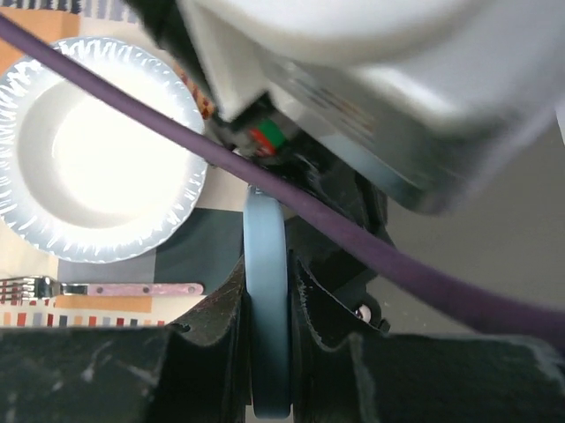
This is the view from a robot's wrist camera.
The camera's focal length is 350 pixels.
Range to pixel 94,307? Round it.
Measured from the camera, pixel 94,307 is 0.36 metres away.
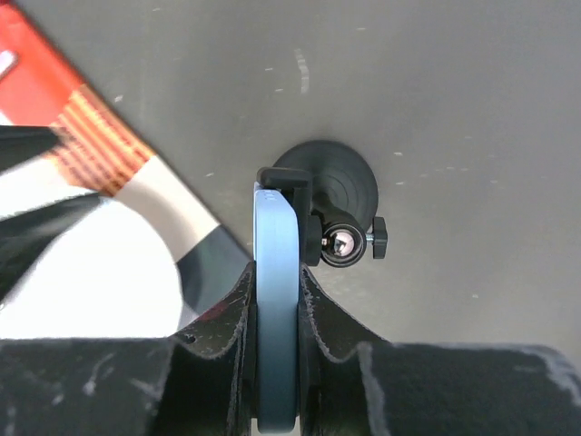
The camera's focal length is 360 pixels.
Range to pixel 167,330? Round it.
Measured from the camera, pixel 167,330 is 0.35 metres away.
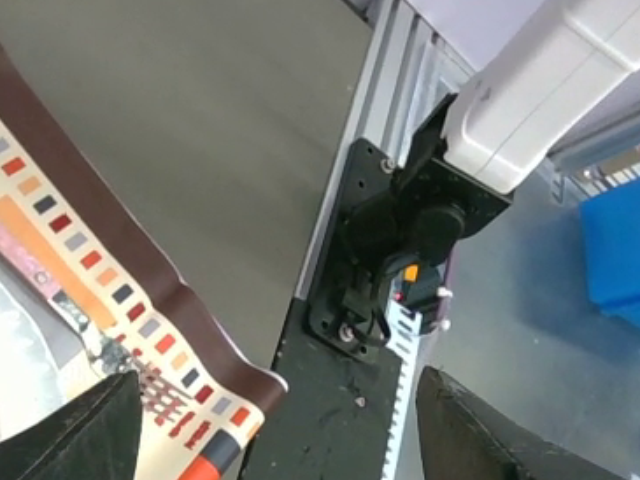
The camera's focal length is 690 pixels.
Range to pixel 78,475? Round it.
Measured from the camera, pixel 78,475 is 0.10 metres away.
